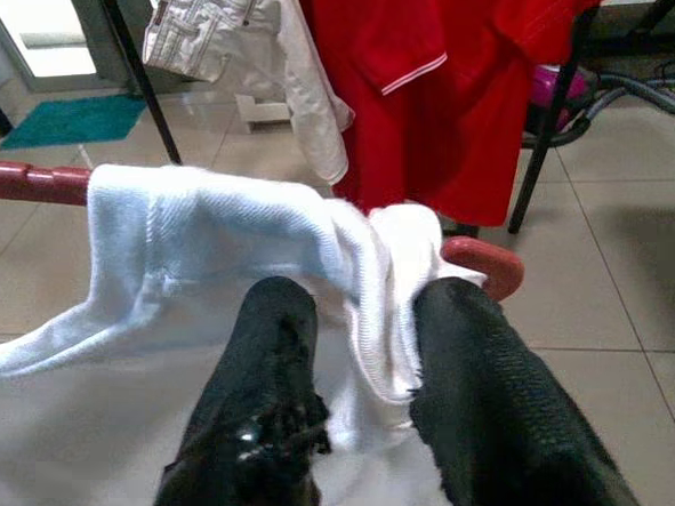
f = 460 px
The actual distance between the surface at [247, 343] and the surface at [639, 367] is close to 102.3 centimetres.
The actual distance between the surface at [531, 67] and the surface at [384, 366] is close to 70.7 centimetres.
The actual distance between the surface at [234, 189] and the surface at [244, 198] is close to 0.3 centimetres.
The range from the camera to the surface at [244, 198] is 8.9 centimetres.
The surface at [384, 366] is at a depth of 8.7 centimetres.
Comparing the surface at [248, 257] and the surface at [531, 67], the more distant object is the surface at [531, 67].
